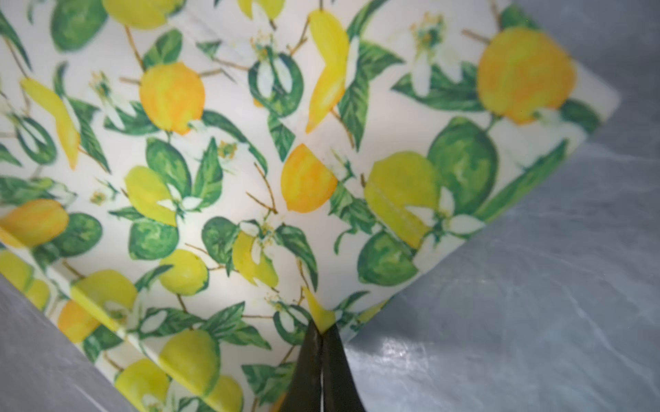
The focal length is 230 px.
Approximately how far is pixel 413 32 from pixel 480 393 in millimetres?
130

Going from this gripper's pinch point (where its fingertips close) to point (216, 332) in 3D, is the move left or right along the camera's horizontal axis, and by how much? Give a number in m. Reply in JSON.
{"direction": "left", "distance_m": 0.043}

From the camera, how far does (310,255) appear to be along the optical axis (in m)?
0.086

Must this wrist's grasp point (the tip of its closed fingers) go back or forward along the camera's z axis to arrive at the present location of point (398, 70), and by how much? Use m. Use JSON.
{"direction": "back", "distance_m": 0.024}

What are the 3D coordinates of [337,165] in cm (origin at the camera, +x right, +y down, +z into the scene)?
(0.5, -1.1, 7.9)

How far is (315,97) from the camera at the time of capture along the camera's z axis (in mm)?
77

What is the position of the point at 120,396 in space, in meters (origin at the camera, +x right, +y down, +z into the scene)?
(-0.112, 0.102, 0.128)

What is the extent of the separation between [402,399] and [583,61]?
5.51 inches

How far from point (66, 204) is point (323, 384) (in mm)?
127

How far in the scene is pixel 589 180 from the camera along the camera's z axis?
0.083m

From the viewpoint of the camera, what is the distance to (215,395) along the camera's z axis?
0.282 feet

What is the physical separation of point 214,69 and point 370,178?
2.58 inches

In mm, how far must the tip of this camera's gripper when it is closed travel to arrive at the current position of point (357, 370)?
29

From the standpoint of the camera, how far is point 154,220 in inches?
3.89

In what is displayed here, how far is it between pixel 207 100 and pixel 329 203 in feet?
0.185

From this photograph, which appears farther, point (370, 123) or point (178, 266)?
point (178, 266)

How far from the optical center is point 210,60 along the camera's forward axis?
0.268 feet

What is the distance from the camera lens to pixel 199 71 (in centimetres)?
8.3

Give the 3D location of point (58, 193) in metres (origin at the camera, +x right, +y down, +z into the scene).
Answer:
(-0.116, -0.002, 0.101)

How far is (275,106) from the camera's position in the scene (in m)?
0.081

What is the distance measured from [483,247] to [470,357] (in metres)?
0.044

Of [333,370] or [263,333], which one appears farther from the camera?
[263,333]

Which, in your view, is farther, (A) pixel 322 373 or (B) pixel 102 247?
(B) pixel 102 247

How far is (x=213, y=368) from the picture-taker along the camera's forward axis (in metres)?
0.090

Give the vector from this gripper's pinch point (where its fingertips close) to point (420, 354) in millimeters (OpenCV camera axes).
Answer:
(43, 11, 4)
